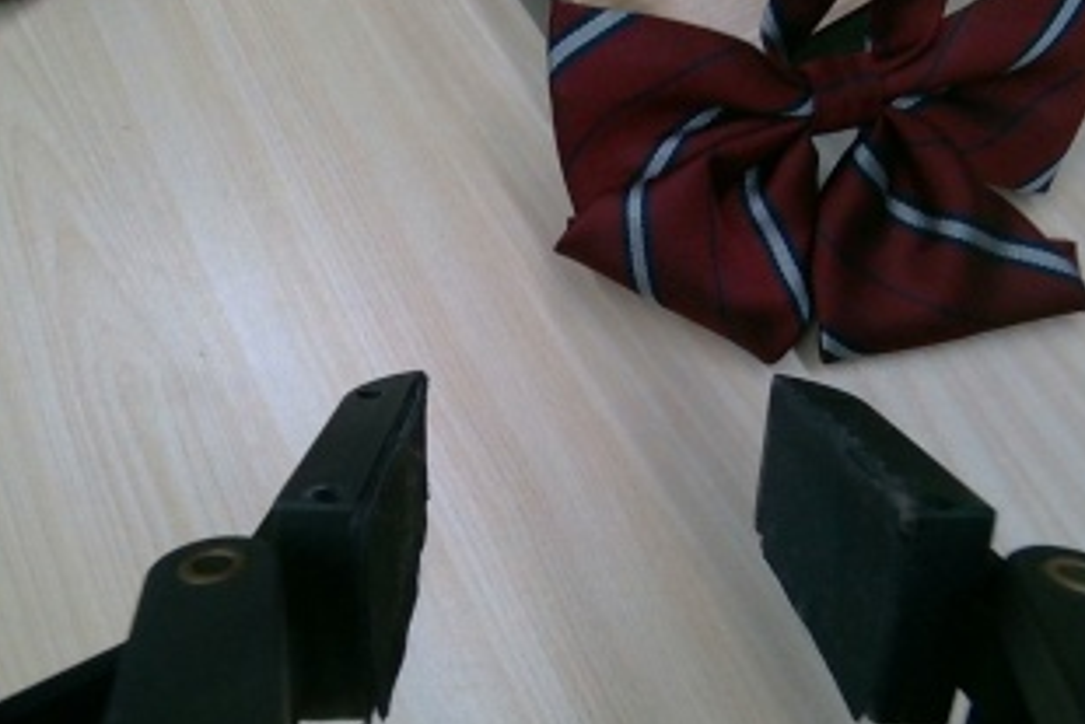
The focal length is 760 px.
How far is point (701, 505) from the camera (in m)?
0.198
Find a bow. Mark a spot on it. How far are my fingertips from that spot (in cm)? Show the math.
Where the fingertips would meet: pixel (580, 418), depth: about 11.2 cm
Bow: pixel (901, 257), depth: about 19.1 cm
Ahead = object depth - fingertip depth = 19.1 - 11.2 = 7.9 cm
Right of the fingertips: about 8.7 cm
Down from the fingertips: about -3.6 cm
Total distance = sqrt(ahead^2 + right^2 + down^2) = sqrt(7.9^2 + 8.7^2 + (-3.6)^2) = 12.3 cm
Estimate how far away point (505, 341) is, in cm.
21.3
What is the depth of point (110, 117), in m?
0.244
